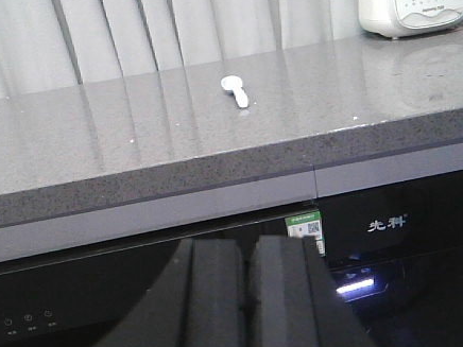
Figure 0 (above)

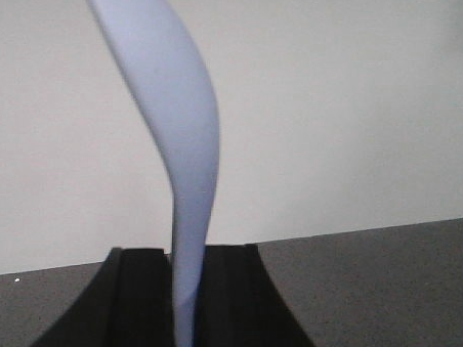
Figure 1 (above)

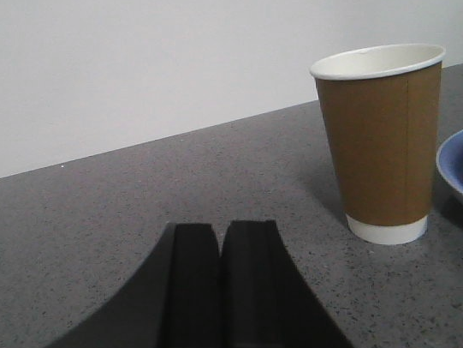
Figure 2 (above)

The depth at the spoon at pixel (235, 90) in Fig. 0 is 82.1 centimeters.
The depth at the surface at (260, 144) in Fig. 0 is 62.3 centimeters.
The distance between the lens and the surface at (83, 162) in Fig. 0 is 67.3 centimeters.
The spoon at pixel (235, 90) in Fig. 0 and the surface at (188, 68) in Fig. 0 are 38.0 centimeters apart.
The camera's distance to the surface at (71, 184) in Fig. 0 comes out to 61.9 centimeters.
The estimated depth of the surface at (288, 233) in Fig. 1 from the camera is 76.1 centimeters.
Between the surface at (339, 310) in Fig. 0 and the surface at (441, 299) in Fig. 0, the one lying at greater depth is the surface at (441, 299) in Fig. 0.
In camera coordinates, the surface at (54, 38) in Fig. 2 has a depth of 58.8 centimeters.
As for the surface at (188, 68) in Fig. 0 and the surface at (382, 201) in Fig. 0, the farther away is the surface at (188, 68) in Fig. 0.
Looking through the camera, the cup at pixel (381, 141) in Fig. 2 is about 27.5 centimeters away.
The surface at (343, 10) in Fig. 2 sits 66.0 centimeters from the camera.
